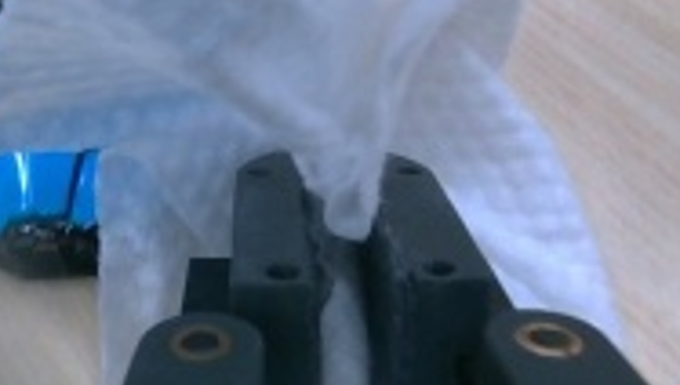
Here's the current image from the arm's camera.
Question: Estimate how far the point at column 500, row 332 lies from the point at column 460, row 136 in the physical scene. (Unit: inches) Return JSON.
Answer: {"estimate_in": 1.6}

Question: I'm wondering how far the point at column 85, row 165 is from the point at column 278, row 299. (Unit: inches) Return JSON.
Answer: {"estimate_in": 1.7}

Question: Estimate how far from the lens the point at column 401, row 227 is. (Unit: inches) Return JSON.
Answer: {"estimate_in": 3.2}

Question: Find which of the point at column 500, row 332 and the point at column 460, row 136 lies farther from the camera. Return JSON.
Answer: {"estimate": "point at column 460, row 136"}

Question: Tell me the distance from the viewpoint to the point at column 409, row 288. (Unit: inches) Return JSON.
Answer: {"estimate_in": 2.8}

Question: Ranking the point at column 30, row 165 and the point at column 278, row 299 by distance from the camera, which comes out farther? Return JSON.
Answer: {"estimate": "point at column 30, row 165"}

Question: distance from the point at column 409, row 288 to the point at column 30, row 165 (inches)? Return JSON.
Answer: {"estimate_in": 2.2}

